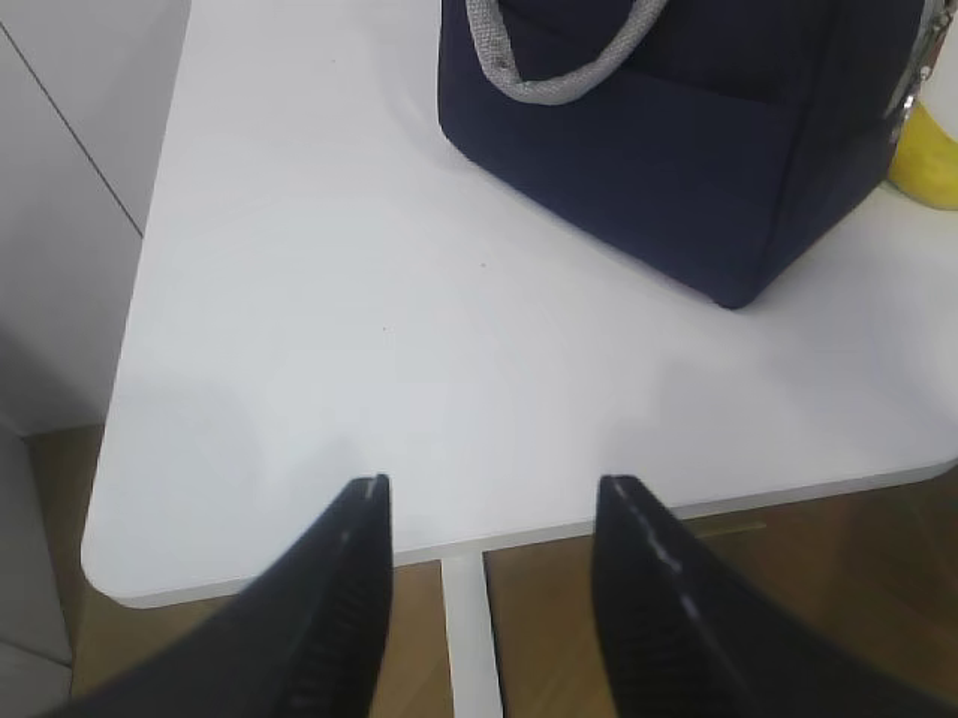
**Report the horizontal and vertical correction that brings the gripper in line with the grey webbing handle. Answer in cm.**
left by 0.0, up by 8.2

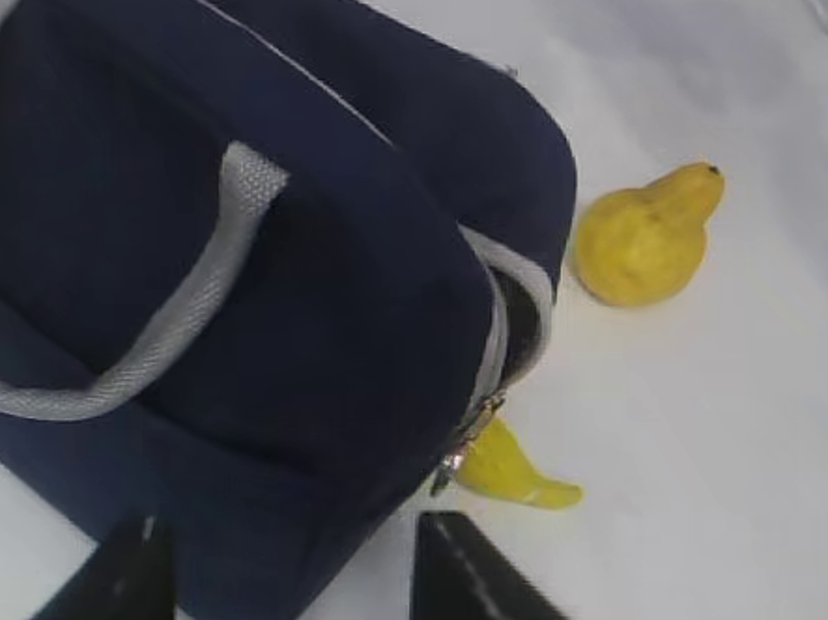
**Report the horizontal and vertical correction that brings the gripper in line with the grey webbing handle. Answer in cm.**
left by 0.9, up by 3.2

